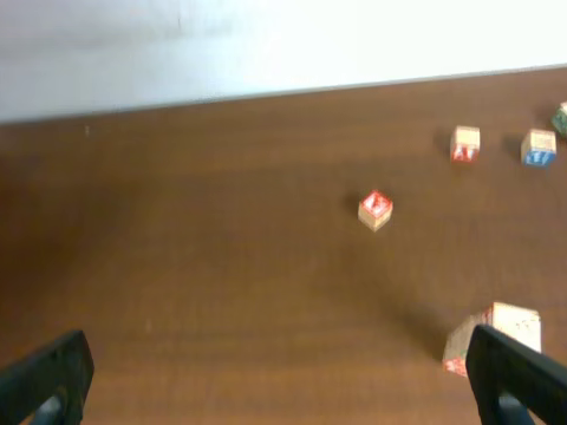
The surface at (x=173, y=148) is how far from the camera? 60.0cm
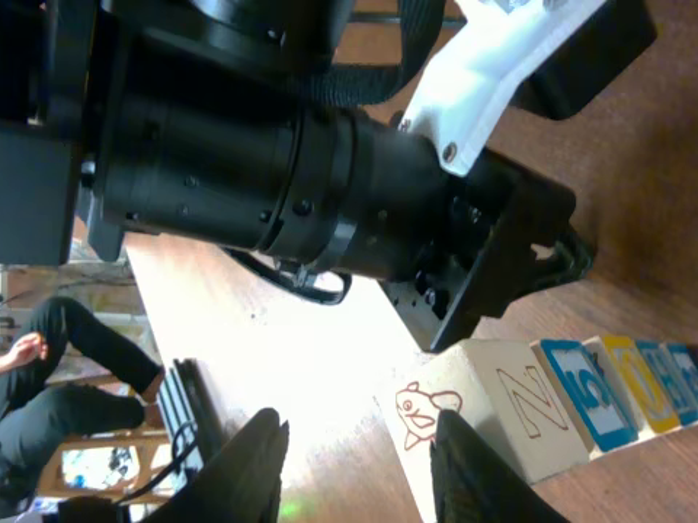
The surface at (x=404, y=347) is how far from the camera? 30.4cm
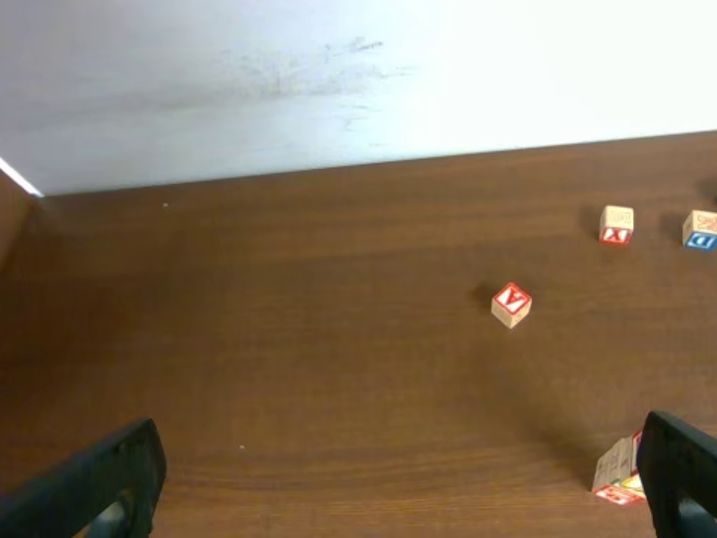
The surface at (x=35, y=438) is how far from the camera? 54.1cm
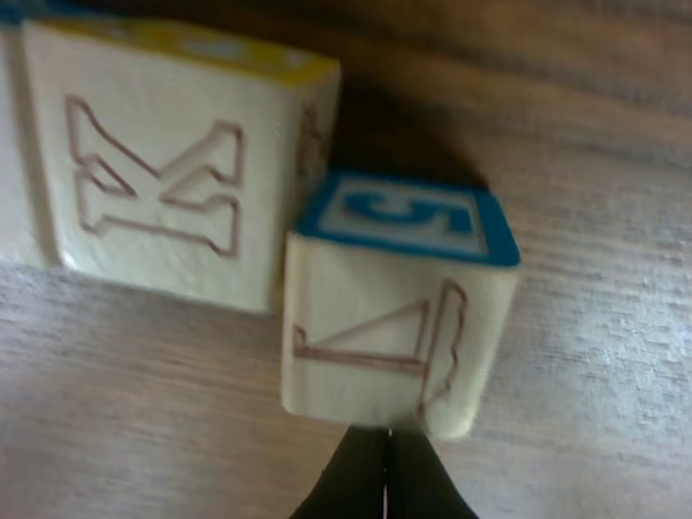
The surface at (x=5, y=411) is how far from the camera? 12.8cm
